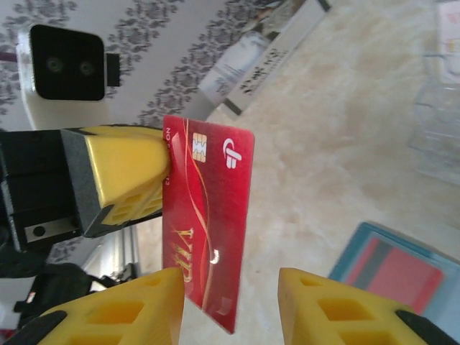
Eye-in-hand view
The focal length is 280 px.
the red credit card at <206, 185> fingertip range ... 4 cm.
